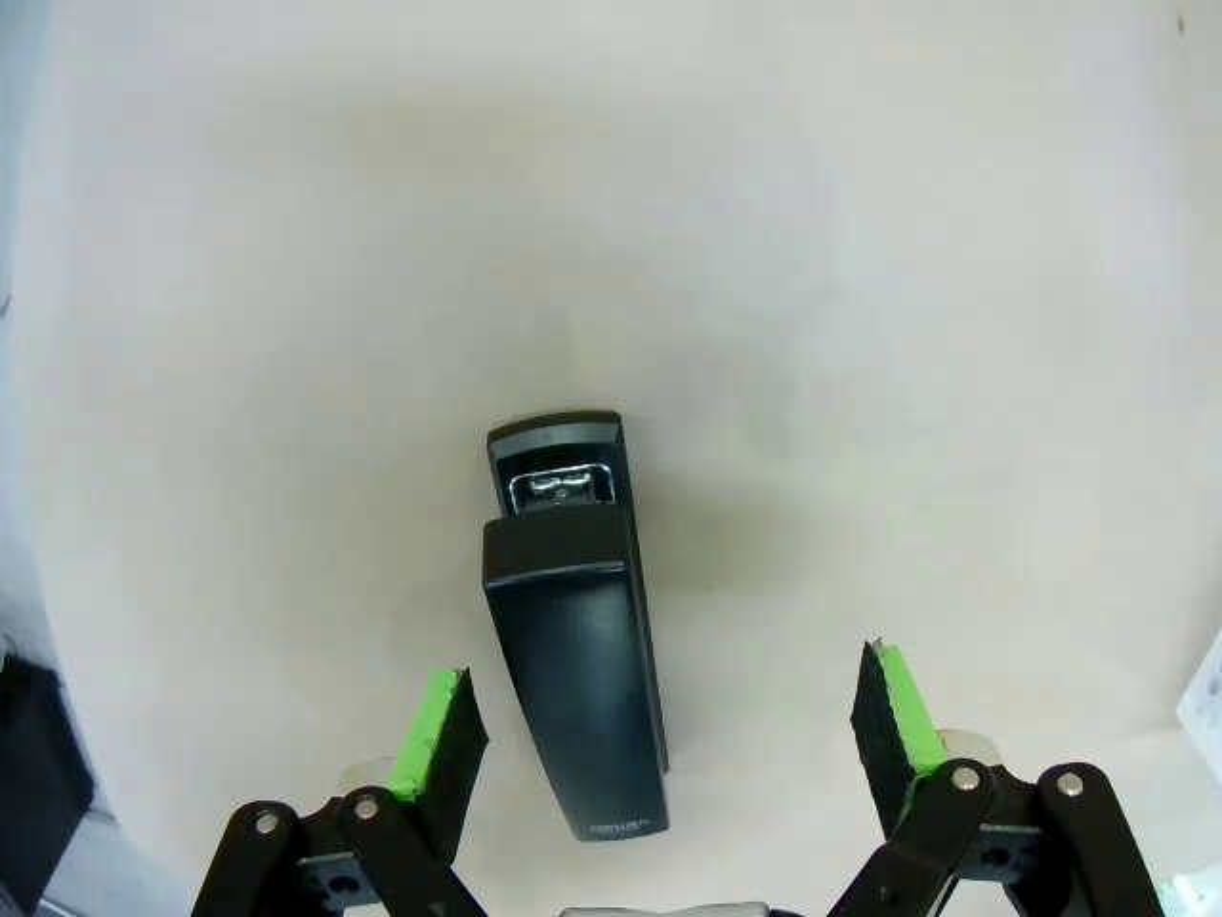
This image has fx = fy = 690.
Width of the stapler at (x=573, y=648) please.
Around 1.2 inches.

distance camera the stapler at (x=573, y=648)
Around 5.3 inches.

